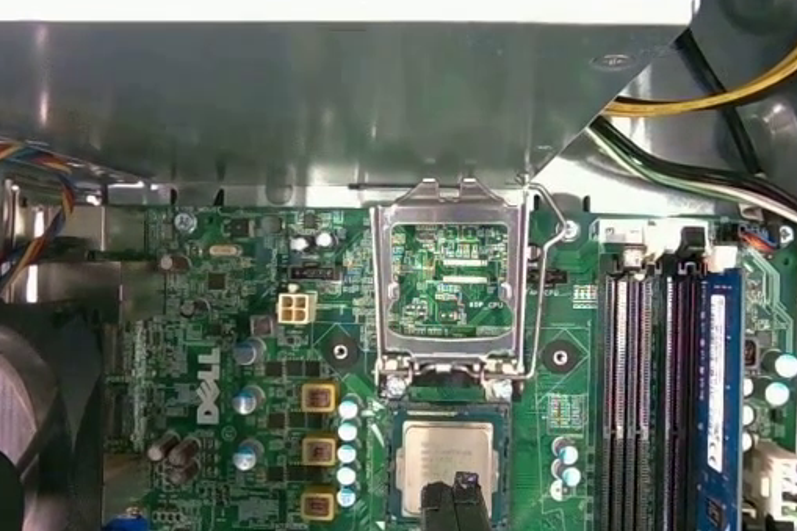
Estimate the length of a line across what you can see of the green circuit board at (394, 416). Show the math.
True size ≈ 16.7 cm
Edge pixels: (118, 416), (595, 416)
Size in the image = 595 − 118 = 477 px
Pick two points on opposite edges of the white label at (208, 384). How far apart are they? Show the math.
True size ≈ 2.5 cm
Edge pixels: (207, 423), (209, 353)
Size in the image = √((209 − 207)² + (423 − 353)²) = 70 px
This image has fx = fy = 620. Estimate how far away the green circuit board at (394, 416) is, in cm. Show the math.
Depth = focal length × true size ÷ size in the image = 620 × 16.7 ÷ 477 = 21.7 cm
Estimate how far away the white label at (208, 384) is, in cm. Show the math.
Depth = focal length × true size ÷ size in the image = 620 × 2.5 ÷ 70 = 22.1 cm
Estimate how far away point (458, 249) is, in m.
0.214
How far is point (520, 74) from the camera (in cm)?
9.1
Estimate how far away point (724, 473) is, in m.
0.184
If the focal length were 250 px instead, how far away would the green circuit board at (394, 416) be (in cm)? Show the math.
Depth = focal length × true size ÷ size in the image = 250 × 16.7 ÷ 477 = 8.8 cm
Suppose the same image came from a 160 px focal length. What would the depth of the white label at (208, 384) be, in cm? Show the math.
Depth = focal length × true size ÷ size in the image = 160 × 2.5 ÷ 70 = 5.7 cm
